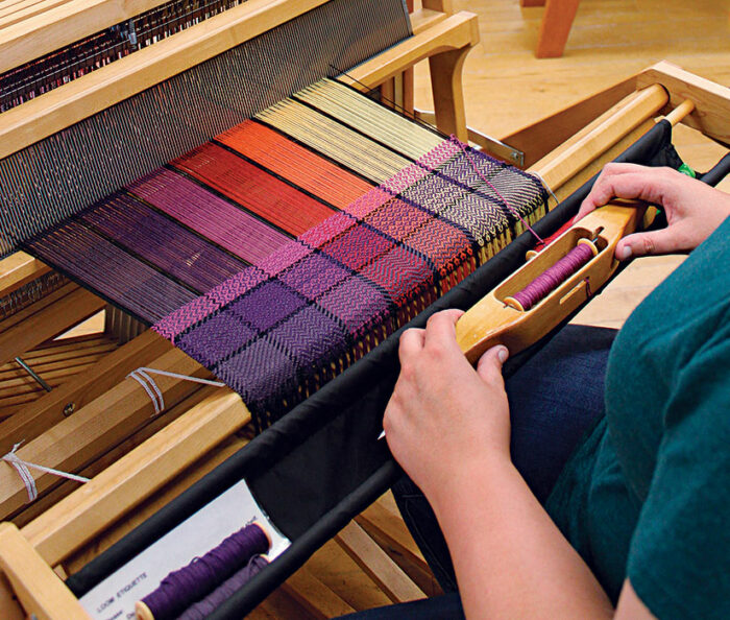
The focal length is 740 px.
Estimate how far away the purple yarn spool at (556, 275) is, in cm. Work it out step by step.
Edge pixels: (514, 307), (593, 244)
True size ~ 11.7 cm
Size in the image = sqrt((593 - 514)**2 + (307 - 244)**2) = 101 px
Depth = focal length * true size / size in the image = 740 * 11.7 / 101 = 85.7 cm
